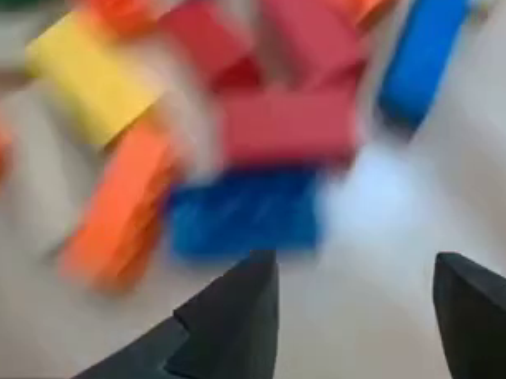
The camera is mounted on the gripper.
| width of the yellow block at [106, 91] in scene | 3.2 cm |
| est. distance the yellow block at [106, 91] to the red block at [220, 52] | 5.2 cm |
